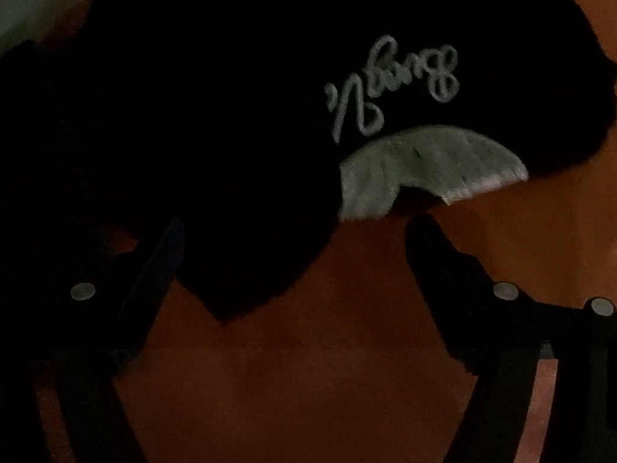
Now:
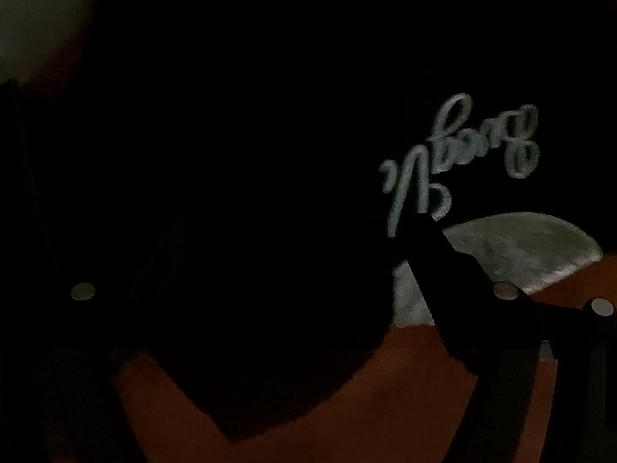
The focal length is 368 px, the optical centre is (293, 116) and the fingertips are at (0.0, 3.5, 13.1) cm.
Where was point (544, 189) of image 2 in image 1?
[465, 111]
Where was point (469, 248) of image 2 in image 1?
[400, 155]
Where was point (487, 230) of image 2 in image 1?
[415, 140]
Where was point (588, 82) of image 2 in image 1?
[507, 29]
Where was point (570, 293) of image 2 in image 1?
[502, 206]
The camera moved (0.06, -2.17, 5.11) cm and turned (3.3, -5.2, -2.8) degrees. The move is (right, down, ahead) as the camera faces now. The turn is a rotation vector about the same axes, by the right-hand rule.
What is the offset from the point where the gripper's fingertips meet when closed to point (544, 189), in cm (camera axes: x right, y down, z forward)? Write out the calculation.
Match in image 1: (465, 111)
Lens distortion: too large to triangulate
Depth by eye: about 14.8 cm
Right of the camera: about 12.4 cm
Down from the camera: about 3.6 cm
From the fingertips = (right, down, depth) - fingertips = (12.4, 3.6, 14.8) - (0.0, 3.5, 13.1) = (12.4, 0.1, 1.7) cm
Between the fingers? no
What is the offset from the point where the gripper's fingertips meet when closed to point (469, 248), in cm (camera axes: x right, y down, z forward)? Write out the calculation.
Match in image 1: (400, 155)
Lens distortion: too large to triangulate
Depth by eye: about 13.8 cm
Right of the camera: about 7.5 cm
Down from the camera: about 5.7 cm
From the fingertips = (right, down, depth) - fingertips = (7.5, 5.7, 13.8) - (0.0, 3.5, 13.1) = (7.5, 2.2, 0.7) cm
Between the fingers? no
